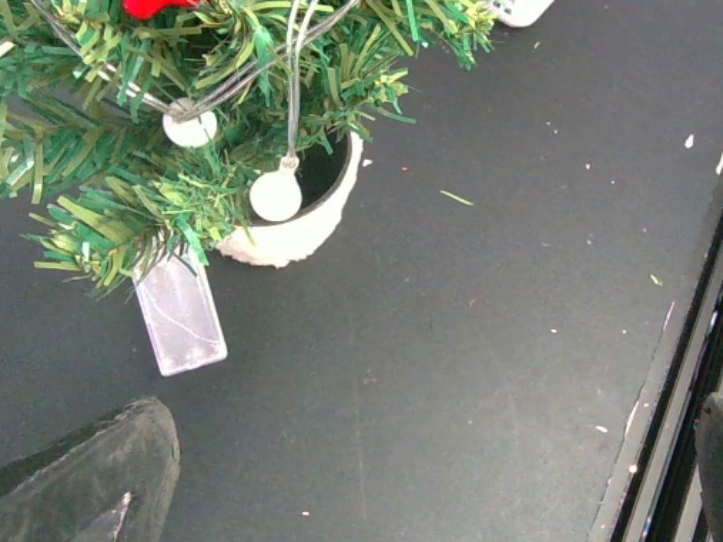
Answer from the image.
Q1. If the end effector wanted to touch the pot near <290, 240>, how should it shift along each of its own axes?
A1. Left: 3.2in, then down: 2.4in, then forward: 7.8in.

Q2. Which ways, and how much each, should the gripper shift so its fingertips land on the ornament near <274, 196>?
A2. Left: 2.1in, then up: 0.3in, then forward: 3.5in.

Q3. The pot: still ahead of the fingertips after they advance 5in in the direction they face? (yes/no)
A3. Yes.

